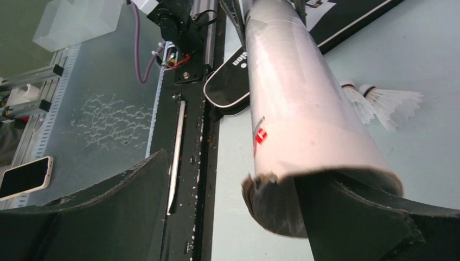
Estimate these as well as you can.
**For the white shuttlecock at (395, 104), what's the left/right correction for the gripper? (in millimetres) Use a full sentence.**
Taken left-right from the claw, the white shuttlecock at (395, 104) is located 224 millimetres right.

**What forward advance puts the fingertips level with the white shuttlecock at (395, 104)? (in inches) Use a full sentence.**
The forward distance from the fingertips along the approach axis to the white shuttlecock at (395, 104) is 5.7 inches.

